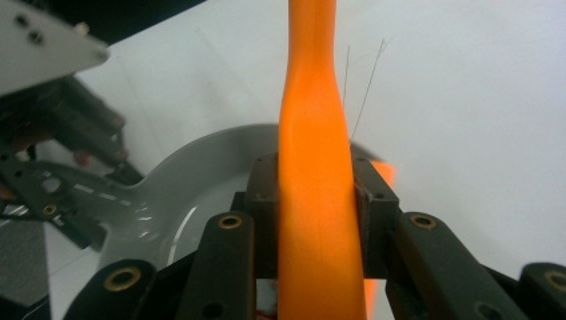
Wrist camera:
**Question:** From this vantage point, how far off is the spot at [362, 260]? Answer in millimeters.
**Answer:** Depth: 79 millimeters.

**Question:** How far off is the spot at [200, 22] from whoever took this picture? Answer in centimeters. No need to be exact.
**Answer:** That's 34 centimeters.

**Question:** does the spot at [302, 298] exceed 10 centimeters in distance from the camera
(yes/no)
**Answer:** no

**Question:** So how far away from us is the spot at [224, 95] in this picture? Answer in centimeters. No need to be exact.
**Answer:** About 27 centimeters from the camera.

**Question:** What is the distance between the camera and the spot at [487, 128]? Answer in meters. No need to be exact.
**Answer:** That's 0.21 meters.

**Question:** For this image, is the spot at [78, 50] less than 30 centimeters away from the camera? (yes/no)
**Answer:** yes

